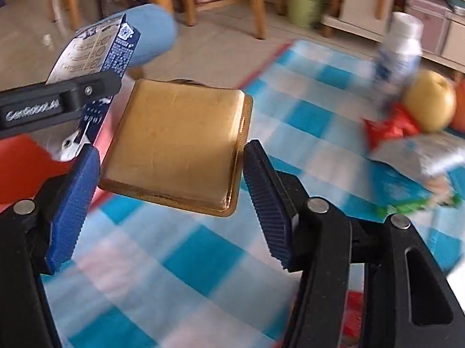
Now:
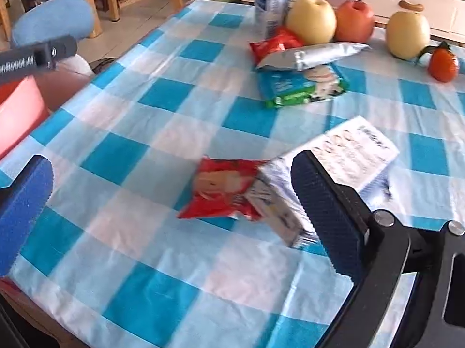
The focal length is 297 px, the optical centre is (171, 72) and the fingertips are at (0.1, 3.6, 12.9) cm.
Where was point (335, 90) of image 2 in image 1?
[445, 202]
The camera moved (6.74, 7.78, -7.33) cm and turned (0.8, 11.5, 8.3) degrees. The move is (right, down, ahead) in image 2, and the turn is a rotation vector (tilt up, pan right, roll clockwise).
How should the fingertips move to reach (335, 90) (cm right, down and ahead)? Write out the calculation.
Match in image 1: (445, 202)
Lens distortion: too large to triangulate
Depth: about 31.3 cm
Right of the camera: about 19.5 cm
Down from the camera: about 2.1 cm
From the fingertips = (right, down, depth) - fingertips = (19.5, 2.1, 31.3) - (0.1, 3.6, 12.9) = (19.4, -1.5, 18.4) cm
If I closed now, would that point be between the fingertips? no
